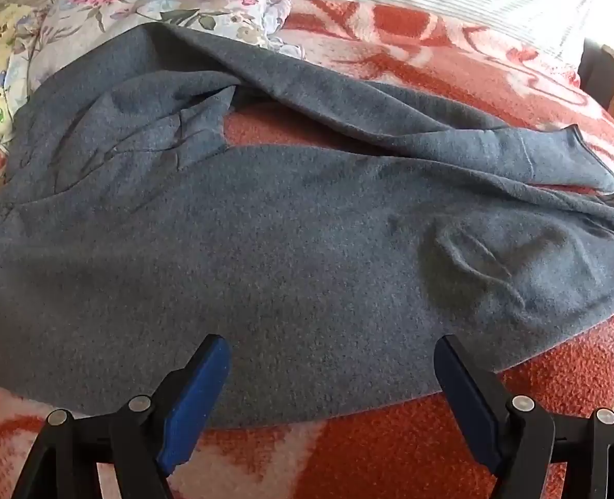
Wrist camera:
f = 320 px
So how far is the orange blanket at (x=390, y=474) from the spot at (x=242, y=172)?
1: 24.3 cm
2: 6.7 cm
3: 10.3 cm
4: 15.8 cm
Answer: 1
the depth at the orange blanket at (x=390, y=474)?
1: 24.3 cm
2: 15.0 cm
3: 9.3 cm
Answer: 2
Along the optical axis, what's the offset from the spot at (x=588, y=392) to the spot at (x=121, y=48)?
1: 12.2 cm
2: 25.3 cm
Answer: 1
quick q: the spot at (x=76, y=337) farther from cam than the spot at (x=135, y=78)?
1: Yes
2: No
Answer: 2
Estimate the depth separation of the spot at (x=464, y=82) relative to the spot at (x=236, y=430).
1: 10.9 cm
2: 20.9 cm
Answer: 2
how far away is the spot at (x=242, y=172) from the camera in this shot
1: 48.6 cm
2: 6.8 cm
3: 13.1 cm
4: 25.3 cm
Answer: 4
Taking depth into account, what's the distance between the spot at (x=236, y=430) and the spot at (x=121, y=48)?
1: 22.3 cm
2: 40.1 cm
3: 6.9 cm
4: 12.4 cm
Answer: 2
